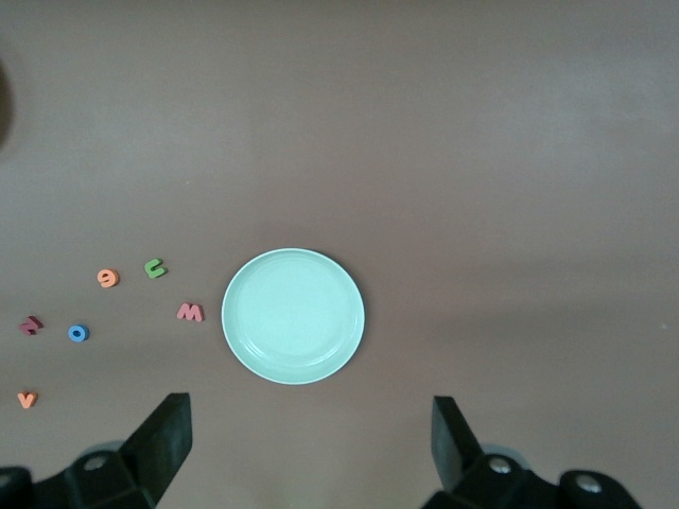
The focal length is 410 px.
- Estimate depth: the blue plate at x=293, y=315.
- Roughly 590 millimetres
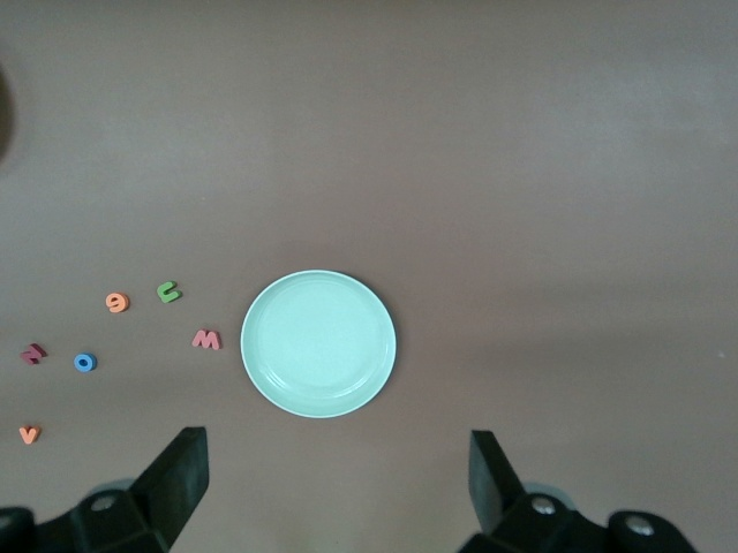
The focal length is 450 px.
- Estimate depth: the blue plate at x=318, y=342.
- Roughly 590 millimetres
